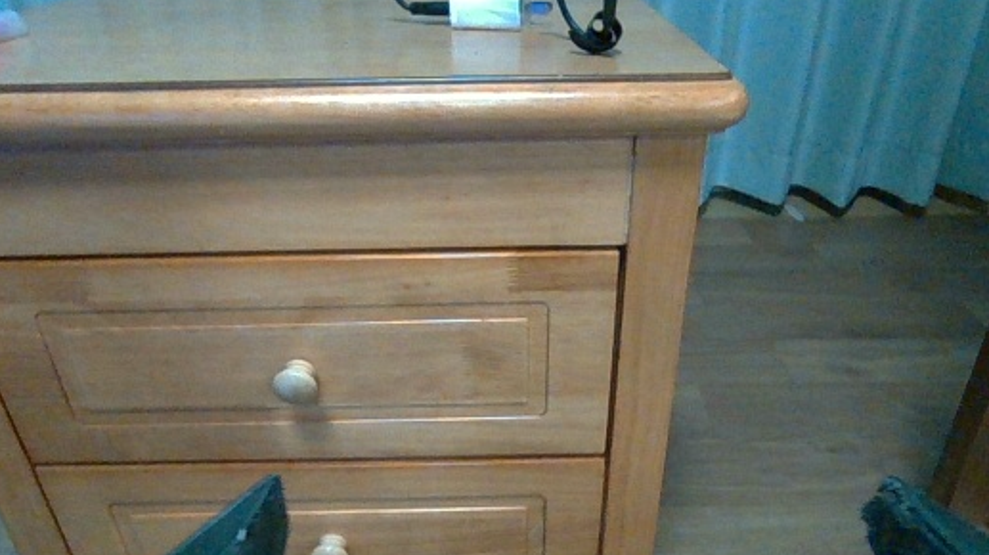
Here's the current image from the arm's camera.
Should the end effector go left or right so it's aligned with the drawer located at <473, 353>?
left
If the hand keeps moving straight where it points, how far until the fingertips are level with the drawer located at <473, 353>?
About 32.0 centimetres, forward only.
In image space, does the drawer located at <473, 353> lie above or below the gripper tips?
The drawer located at <473, 353> appears above the gripper tips in the camera image.
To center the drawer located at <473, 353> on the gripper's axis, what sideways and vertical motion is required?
It's 2.6 centimetres left and 17.9 centimetres down.
